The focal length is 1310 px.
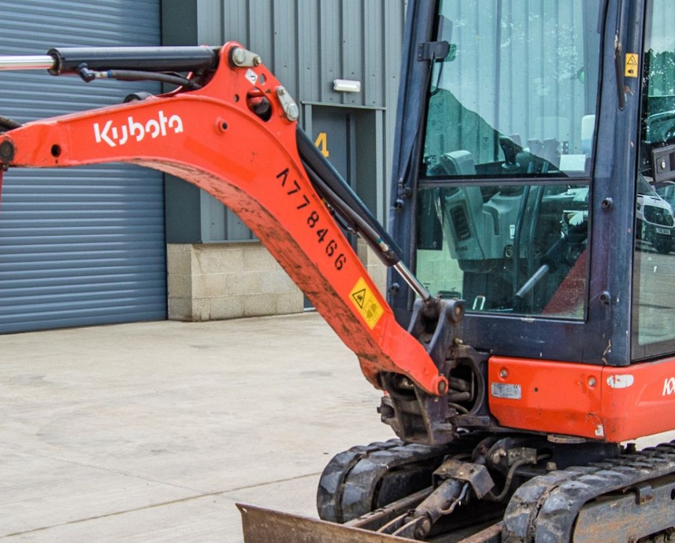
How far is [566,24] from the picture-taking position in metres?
5.70

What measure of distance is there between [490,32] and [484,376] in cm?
157

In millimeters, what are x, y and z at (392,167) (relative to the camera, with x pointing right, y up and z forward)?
(259, 492, 6212)

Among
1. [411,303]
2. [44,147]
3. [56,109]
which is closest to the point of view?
[44,147]

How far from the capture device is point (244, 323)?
16084 millimetres

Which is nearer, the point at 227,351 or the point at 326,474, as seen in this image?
the point at 326,474

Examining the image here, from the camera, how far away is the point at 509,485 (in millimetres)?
5773

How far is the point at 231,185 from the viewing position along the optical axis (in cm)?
466

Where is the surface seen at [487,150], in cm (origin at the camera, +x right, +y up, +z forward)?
(68, 54, 592)

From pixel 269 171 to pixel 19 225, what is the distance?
1056cm

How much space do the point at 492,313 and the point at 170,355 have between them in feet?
24.6

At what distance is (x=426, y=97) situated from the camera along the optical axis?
614 centimetres

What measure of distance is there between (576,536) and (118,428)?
4549mm

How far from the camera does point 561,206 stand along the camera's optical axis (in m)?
5.61

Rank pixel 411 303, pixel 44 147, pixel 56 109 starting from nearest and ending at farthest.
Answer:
pixel 44 147 → pixel 411 303 → pixel 56 109

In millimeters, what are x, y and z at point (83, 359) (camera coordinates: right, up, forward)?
(-2434, -846, 12562)

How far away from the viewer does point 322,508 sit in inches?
237

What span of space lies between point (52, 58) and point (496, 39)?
2472 millimetres

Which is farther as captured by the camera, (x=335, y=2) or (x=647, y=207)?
(x=335, y=2)

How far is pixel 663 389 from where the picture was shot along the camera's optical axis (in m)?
5.55

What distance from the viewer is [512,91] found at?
231 inches

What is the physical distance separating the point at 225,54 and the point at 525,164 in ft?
5.53

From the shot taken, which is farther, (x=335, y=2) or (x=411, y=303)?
(x=335, y=2)
